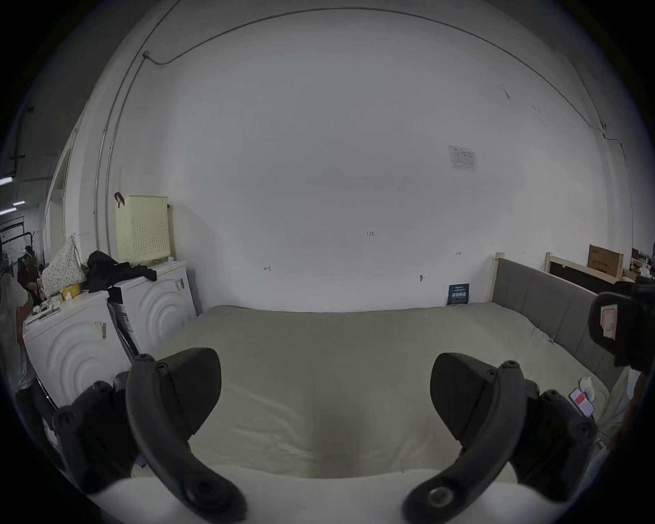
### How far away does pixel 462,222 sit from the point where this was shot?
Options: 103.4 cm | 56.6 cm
103.4 cm

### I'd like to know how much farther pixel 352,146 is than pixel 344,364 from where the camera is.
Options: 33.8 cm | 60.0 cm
33.8 cm

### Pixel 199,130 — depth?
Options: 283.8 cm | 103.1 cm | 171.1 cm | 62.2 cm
103.1 cm

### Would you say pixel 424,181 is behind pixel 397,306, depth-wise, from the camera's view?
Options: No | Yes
No

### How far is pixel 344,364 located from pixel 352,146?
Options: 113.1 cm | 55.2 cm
113.1 cm

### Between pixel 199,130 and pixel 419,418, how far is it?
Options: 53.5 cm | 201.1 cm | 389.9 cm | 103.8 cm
201.1 cm

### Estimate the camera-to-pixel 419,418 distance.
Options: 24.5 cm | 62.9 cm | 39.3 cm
39.3 cm

